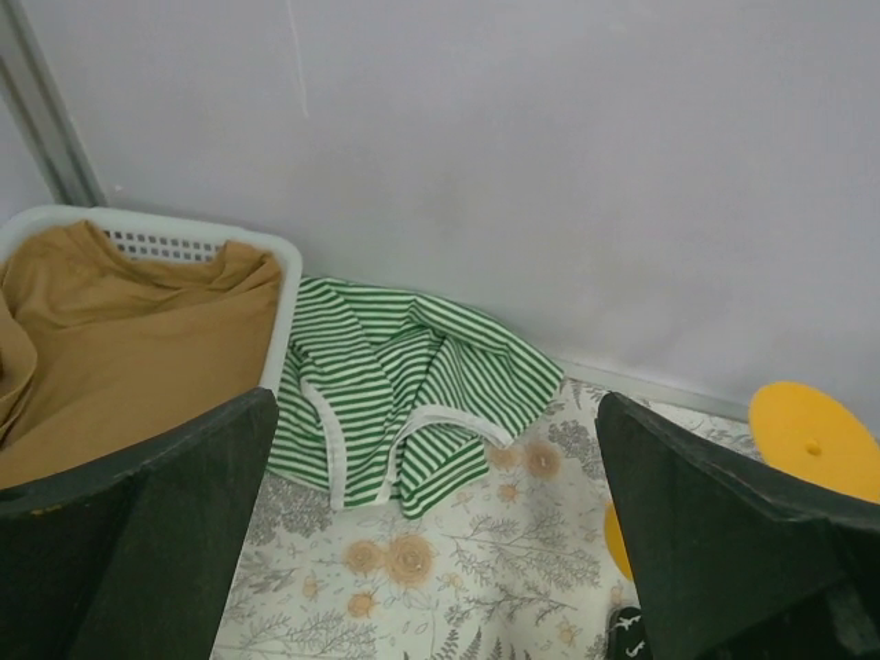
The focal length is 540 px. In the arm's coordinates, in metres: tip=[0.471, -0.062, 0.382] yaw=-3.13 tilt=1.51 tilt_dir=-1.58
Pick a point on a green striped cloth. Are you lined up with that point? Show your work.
Green striped cloth: pixel (399, 378)
Where the gripper would land if lowered straight down: (337, 617)
Gap right in the image ≈ 0.038 m
Gap up in the image ≈ 0.220 m
Image right, in the arm's axes = (cos(yaw), sin(yaw)) = (cos(-3.13), sin(-3.13)) = (-1.000, -0.012)
Image up, in the arm's axes = (-sin(yaw), cos(yaw)) = (0.012, -1.000)
Move = gap right × image right + gap up × image up = 0.038 × (-1.000, -0.012) + 0.220 × (0.012, -1.000) = (-0.035, -0.220) m
Target = tip + move = (0.471, -0.062) + (-0.035, -0.220) = (0.436, -0.282) m
Distance to move = √((-0.035)² + (-0.220)²) = 0.223 m
Lined up (within 0.02 m)? 0.223 ≥ 0.02, so no
